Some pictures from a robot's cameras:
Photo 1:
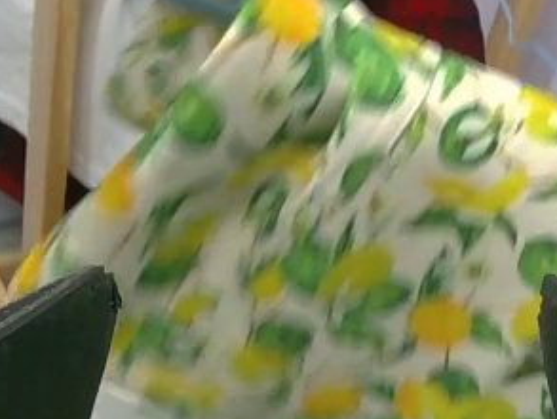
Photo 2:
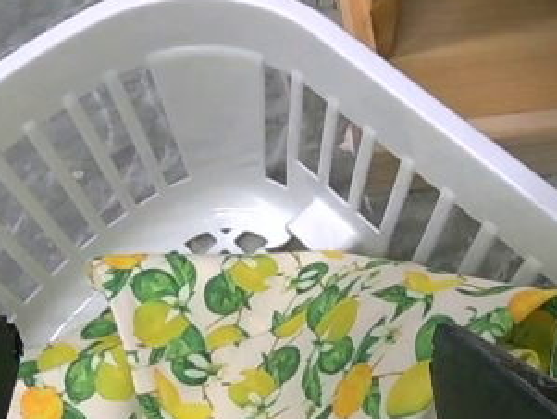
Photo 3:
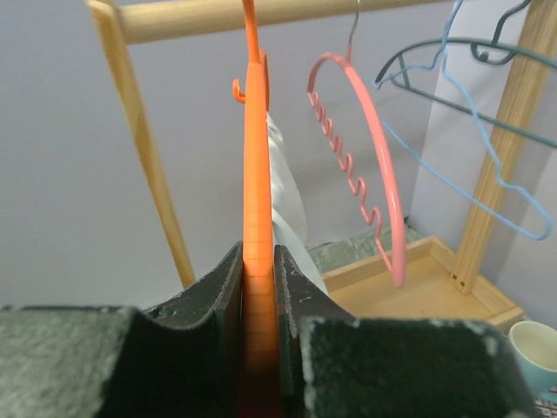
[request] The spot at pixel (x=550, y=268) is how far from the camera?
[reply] ~630 mm
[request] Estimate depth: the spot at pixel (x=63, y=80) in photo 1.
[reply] ~554 mm
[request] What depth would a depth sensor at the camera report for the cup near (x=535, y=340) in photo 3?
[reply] ~532 mm
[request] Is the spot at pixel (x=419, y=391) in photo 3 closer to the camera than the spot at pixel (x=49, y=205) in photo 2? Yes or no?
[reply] yes
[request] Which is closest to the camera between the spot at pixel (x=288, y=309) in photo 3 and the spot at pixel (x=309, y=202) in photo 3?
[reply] the spot at pixel (x=288, y=309) in photo 3
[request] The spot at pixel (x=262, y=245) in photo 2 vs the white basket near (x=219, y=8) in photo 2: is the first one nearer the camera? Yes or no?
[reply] no
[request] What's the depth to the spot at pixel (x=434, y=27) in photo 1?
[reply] ~553 mm
